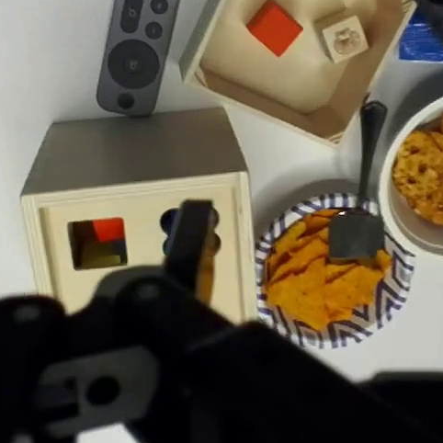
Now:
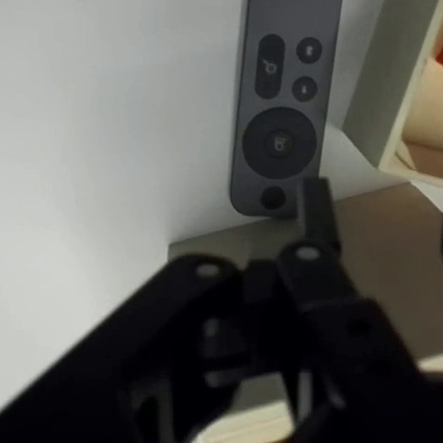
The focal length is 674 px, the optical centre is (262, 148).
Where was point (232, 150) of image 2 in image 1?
[101, 64]
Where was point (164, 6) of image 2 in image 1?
out of view
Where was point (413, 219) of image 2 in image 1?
[210, 125]
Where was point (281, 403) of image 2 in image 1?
[82, 190]
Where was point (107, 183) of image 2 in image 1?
[13, 73]
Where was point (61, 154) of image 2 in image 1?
out of view
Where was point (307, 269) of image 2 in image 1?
on the gripper
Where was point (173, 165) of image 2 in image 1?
[59, 69]
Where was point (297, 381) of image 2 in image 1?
on the gripper
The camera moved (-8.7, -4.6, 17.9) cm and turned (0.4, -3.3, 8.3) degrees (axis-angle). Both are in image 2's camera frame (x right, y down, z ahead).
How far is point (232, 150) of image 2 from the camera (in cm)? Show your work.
Match in image 1: (101, 64)
Lens distortion: small
Without the rotation = (101, 64) rotated by (-0.4, 3.3, -8.3) degrees = (132, 91)
Shift in x = 132 - 232 = -100 px
Pixels from centre = 132 - 262 = -130 px
Depth = (focal length * move right - pixels from centre * move ahead) / shift = (674 * (-8.7) - (-130) * 17.9) / (-100) = (-5863.8 - (-2327)) / (-100) = -3536.8 / (-100) = 35.4 cm
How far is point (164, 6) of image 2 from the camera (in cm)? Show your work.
Match in image 1: out of view, so can't triangulate
Estimated depth ≈ 32.5 cm
